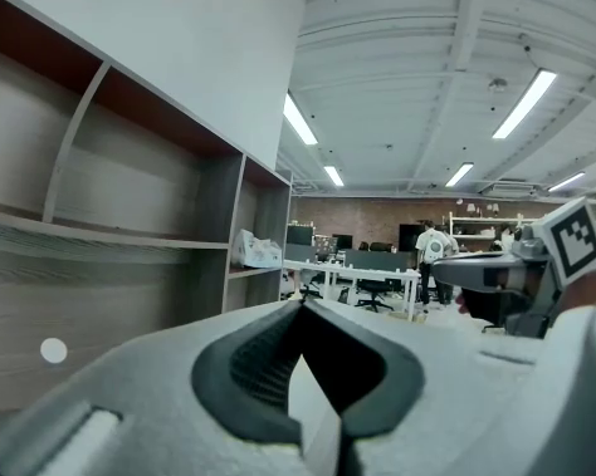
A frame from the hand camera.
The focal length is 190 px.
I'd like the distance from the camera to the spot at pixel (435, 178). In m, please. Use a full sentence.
From where the picture was taken, the spot at pixel (435, 178) is about 3.86 metres away.

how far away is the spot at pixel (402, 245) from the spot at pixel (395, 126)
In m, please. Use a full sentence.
The spot at pixel (395, 126) and the spot at pixel (402, 245) sit about 3.14 metres from each other.

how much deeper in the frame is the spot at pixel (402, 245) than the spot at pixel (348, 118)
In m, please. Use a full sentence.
Along the optical axis, the spot at pixel (402, 245) is offset behind the spot at pixel (348, 118) by 2.17 metres.

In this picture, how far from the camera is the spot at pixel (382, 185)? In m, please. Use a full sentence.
The depth of the spot at pixel (382, 185) is 4.41 metres.

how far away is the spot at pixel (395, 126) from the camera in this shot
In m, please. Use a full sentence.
From the lens, the spot at pixel (395, 126) is about 2.36 metres away.

